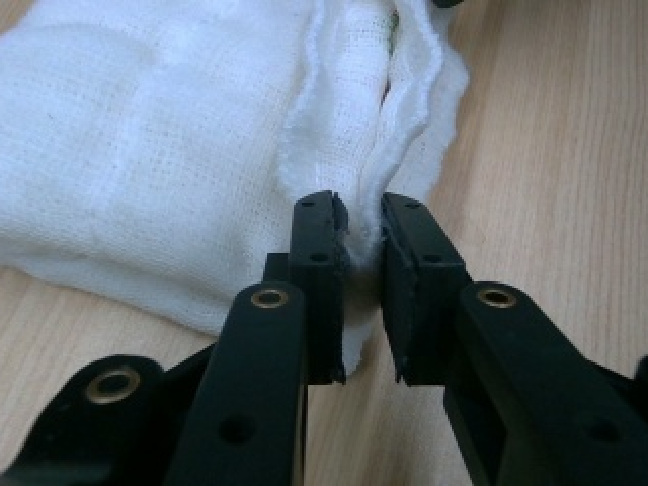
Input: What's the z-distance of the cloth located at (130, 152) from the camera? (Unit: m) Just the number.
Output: 0.095
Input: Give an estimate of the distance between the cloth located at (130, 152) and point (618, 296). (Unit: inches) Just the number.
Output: 5.2
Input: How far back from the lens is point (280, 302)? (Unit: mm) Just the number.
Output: 72
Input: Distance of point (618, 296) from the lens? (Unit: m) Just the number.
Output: 0.123
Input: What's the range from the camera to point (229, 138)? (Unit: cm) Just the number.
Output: 9.7
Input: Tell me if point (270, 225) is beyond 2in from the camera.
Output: yep
